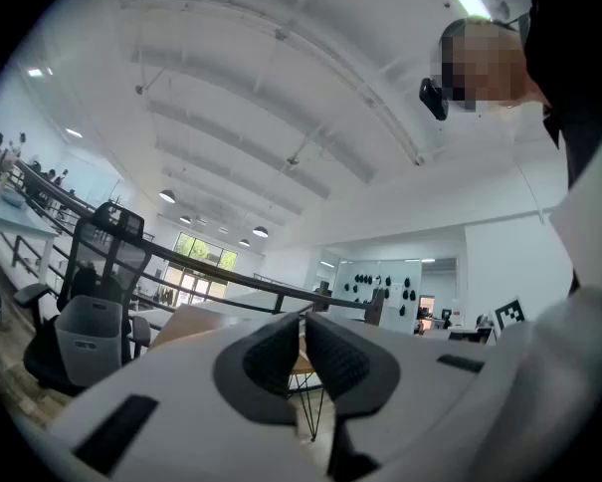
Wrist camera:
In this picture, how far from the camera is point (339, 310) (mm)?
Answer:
4652 mm
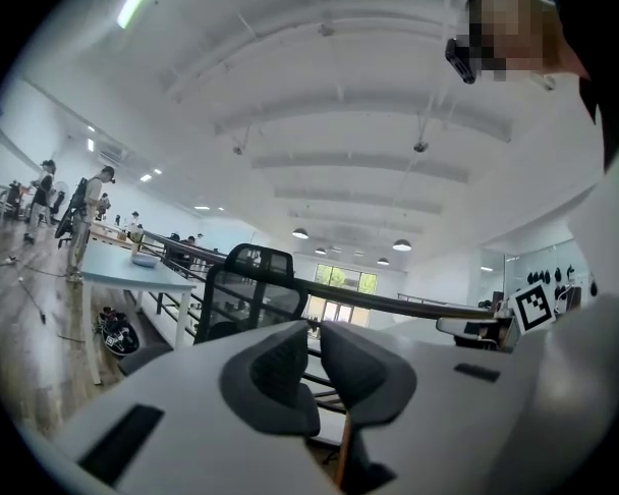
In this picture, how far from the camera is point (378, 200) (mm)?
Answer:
4156 mm
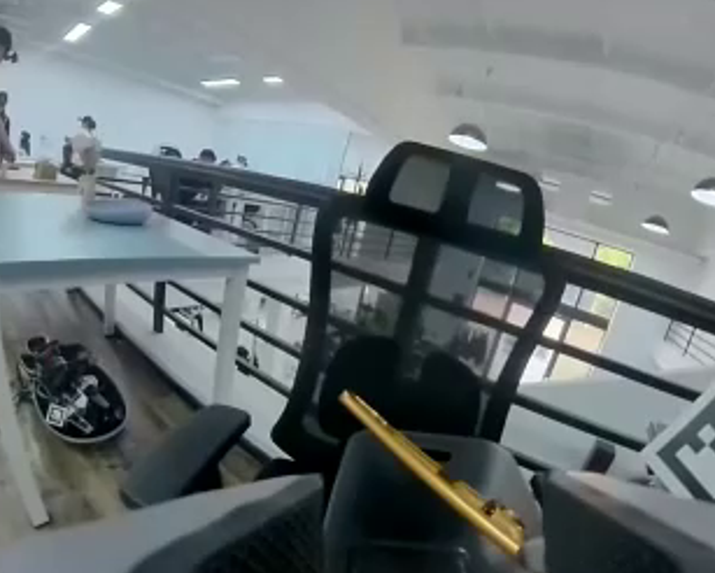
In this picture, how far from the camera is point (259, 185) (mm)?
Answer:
1248 mm
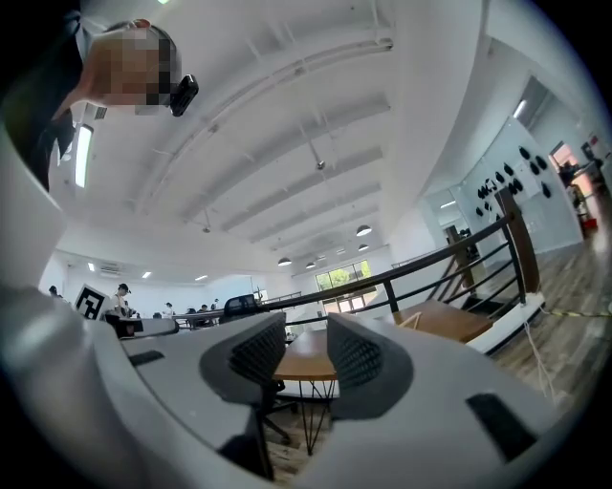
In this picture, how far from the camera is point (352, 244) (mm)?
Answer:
6487 mm
